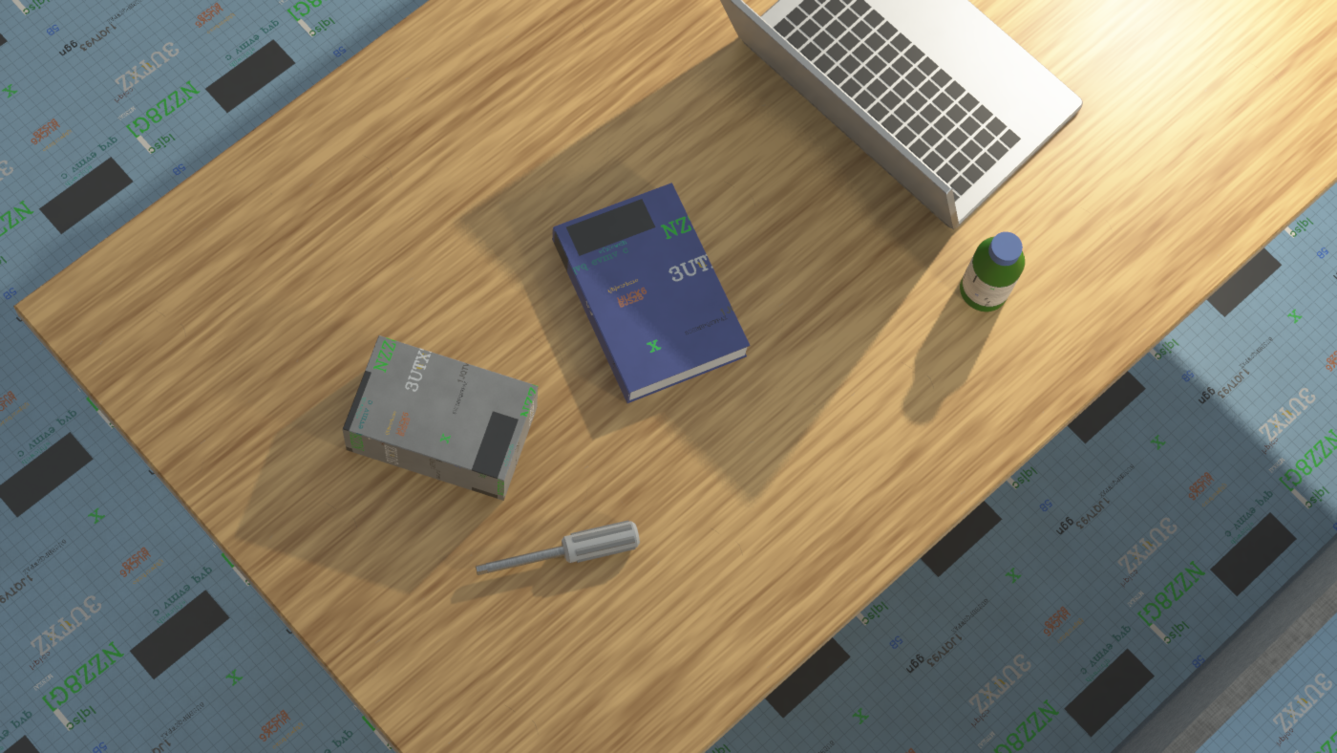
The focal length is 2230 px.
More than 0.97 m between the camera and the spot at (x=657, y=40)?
Yes
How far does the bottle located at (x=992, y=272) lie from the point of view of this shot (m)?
2.14 m
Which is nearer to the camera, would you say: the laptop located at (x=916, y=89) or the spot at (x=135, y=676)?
The laptop located at (x=916, y=89)
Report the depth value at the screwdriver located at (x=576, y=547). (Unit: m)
2.08 m
